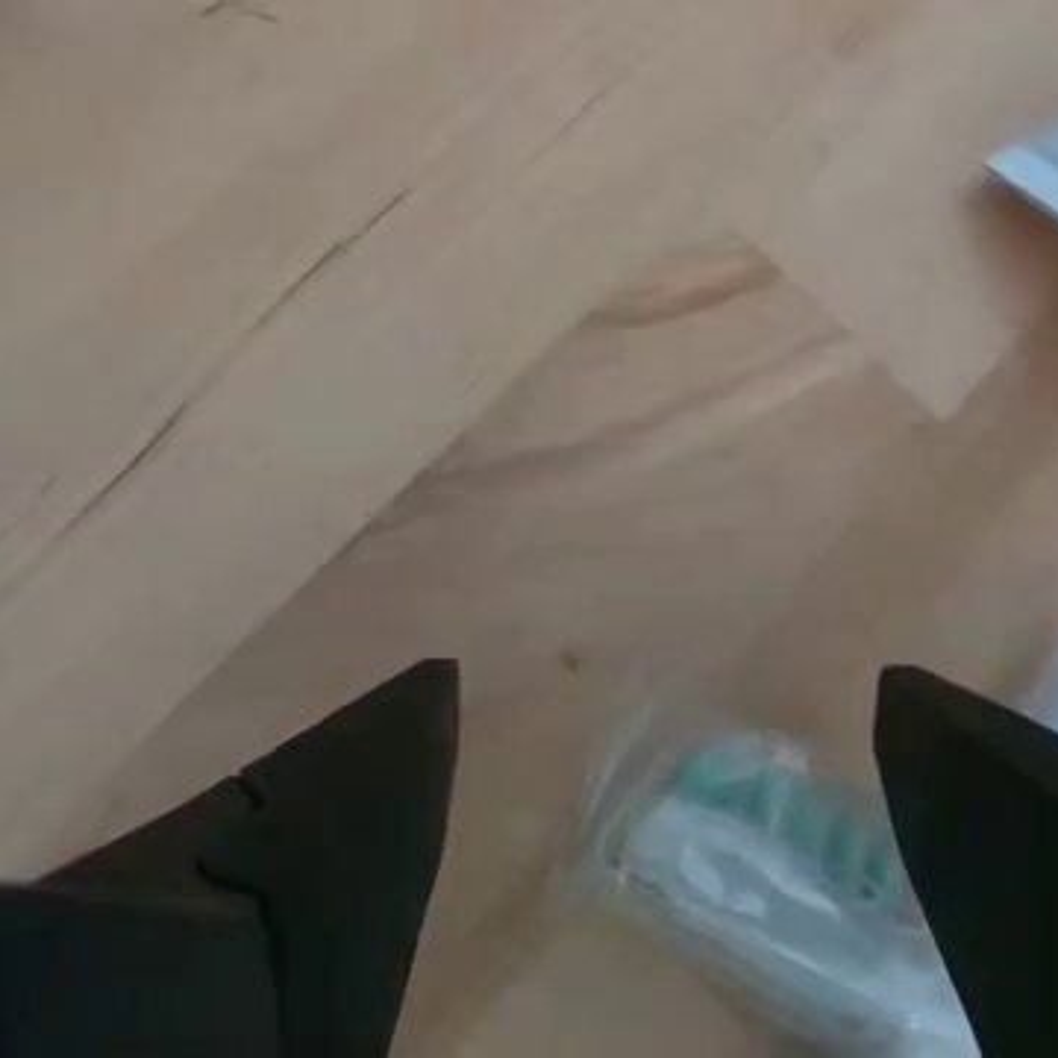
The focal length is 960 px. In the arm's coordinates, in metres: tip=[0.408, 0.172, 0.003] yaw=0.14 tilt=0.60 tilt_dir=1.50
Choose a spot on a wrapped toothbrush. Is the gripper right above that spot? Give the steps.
Wrapped toothbrush: pixel (759, 839)
Spot straight below the gripper: (668, 701)
Error right in the image ≈ 0.010 m
Error up in the image ≈ -0.017 m
Image right, in the arm's axes = (cos(yaw), sin(yaw)) = (cos(0.14), sin(0.14)) = (0.990, 0.140)
Image up, in the arm's axes = (-sin(yaw), cos(yaw)) = (-0.140, 0.990)
Move = error right × image right + error up × image up = 0.010 × (0.990, 0.140) + (-0.017) × (-0.140, 0.990) = (0.012, -0.015) m
New position = tip + move = (0.408, 0.172) + (0.012, -0.015) = (0.420, 0.157) m
Distance to move = √(0.012² + (-0.015)²) = 0.019 m
Lined up (within 0.02 m)? 0.019 < 0.02, so yes
